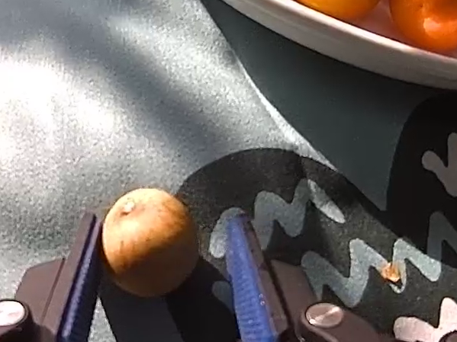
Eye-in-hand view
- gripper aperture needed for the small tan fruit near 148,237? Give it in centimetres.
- 2.4 centimetres
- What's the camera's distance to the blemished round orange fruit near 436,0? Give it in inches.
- 5.3 inches
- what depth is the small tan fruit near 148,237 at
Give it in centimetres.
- 10.8 centimetres
